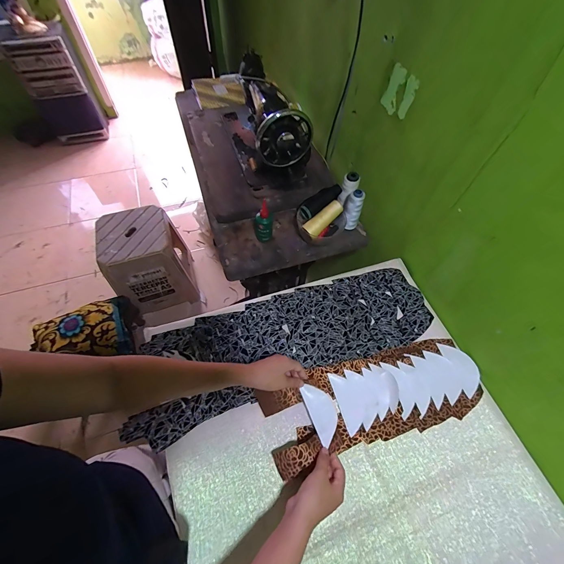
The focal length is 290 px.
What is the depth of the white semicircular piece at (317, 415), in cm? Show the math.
Opposite edges: (304, 384), (329, 447)
Real span: about 11.8 cm
Span in pixels = sqrt((329 - 304)^2 + (447 - 384)^2) = 68 px
Distance from the camera = focal length * real span / span in pixels = 290 * 11.8 / 68 = 50.3 cm
